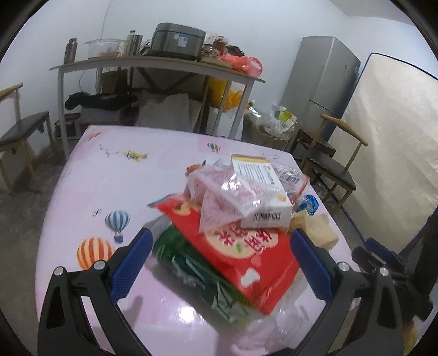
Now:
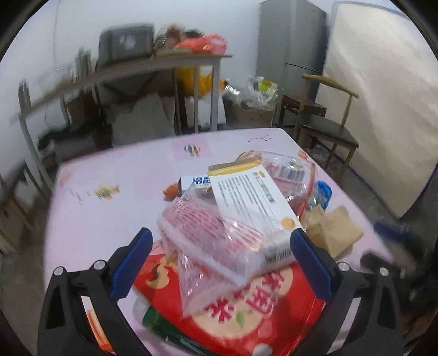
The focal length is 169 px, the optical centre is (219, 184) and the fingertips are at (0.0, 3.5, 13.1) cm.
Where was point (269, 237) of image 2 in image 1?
[268, 199]
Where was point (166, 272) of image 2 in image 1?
[188, 208]
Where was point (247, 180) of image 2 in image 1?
[258, 168]
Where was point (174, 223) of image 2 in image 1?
[206, 174]
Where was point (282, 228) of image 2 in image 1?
[276, 198]
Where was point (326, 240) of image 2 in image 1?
[306, 232]
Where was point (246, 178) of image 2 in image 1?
[258, 167]
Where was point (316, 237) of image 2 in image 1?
[299, 226]
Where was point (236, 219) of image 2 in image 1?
[248, 183]
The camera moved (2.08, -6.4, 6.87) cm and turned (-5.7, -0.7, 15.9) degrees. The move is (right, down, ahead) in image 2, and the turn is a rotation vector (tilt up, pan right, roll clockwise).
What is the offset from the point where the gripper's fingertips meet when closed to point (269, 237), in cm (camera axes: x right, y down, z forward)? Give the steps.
In image 1: (268, 199)
Lens distortion: small
Corrected for the turn = (268, 199) rotated by (5.7, 0.7, -15.9) degrees = (270, 168)
Shift in y = 168 − 237 = -69 px
Pixels from centre = 168 − 184 = -16 px
Depth = (focal length × move down − pixels from centre × move ahead) ÷ shift = (169 × (-6.4) − (-16) × 6.87) ÷ (-69) = (-1081.6 − (-109.92)) ÷ (-69) = -971.68 ÷ (-69) = 14.1 cm
Right of the camera ≈ 4.5 cm
Down from the camera ≈ 4.8 cm
Offset = (right, down, depth) − fingertips = (4.5, 4.8, 14.1) − (0.0, 3.5, 13.1) = (4.5, 1.3, 1.0) cm
Between the fingers? maybe
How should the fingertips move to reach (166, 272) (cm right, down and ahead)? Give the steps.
In image 1: (188, 208)
Lens distortion: too large to triangulate
Estimated depth ≈ 13.6 cm
Right of the camera ≈ -4.9 cm
Down from the camera ≈ 8.2 cm
Offset = (right, down, depth) − fingertips = (-4.9, 8.2, 13.6) − (0.0, 3.5, 13.1) = (-4.9, 4.7, 0.5) cm
Between the fingers? no
